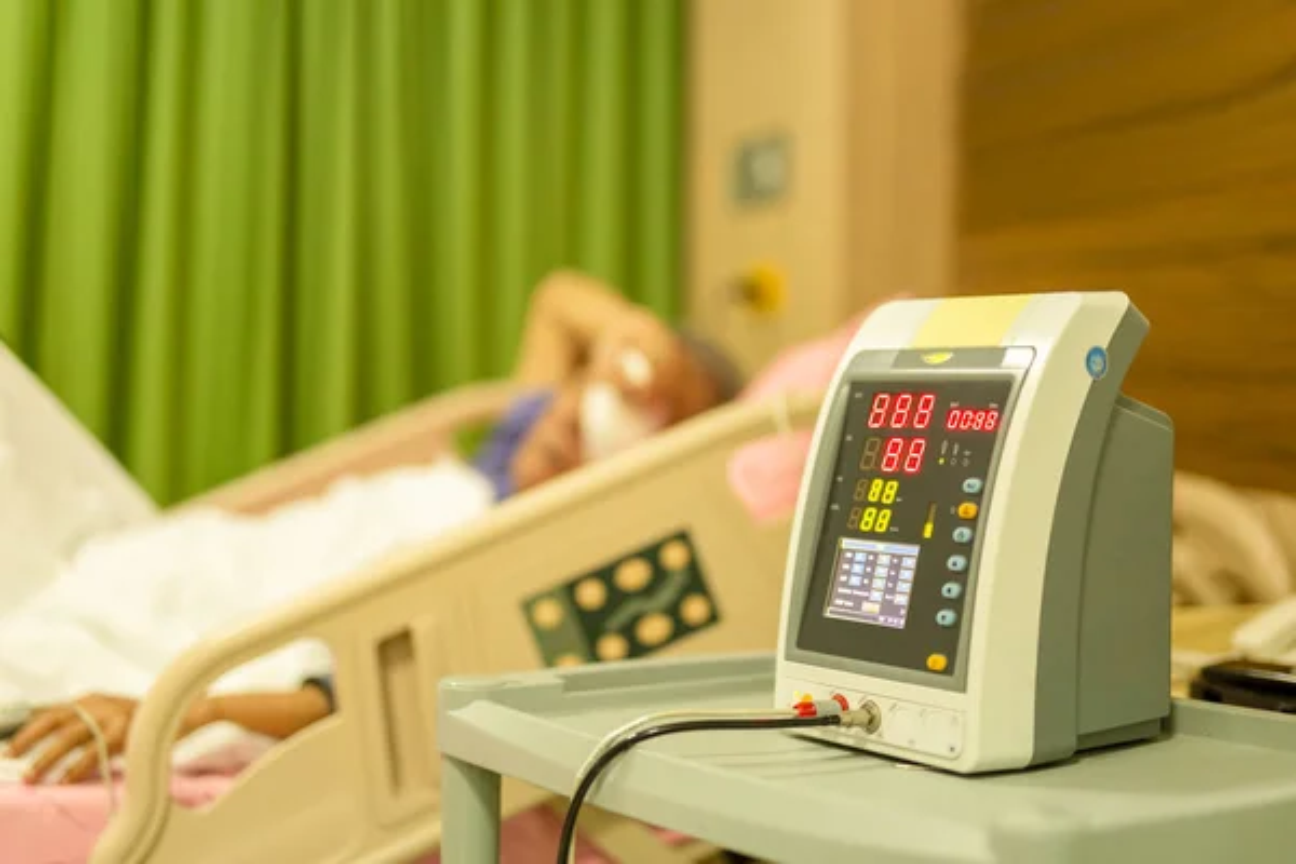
pixel [942, 532] distance to camera (m)	1.056
depth reading for pixel [610, 629] (m)	1.439
the patient monitor depth estimate (m)	1.032
sensor-to-pixel [307, 698] distance (m)	1.435
pixel [1107, 394] depth (m)	1.050
